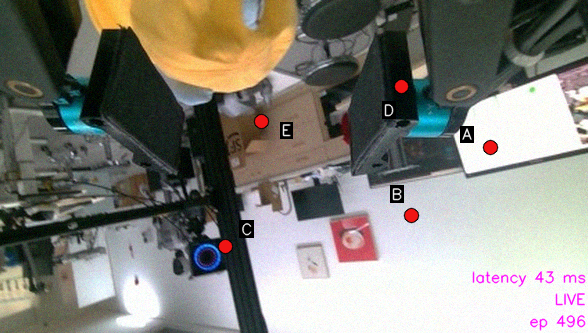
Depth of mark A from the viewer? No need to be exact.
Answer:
It's roughly 1.4 m from the lens.
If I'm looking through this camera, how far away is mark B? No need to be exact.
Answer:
Roughly 3.0 m.
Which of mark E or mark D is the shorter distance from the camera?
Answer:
That's mark D.
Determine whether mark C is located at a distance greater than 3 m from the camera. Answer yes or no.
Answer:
no
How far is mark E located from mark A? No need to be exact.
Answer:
Straight line: 2.3 m.
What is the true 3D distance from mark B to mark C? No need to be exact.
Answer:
2.3 m
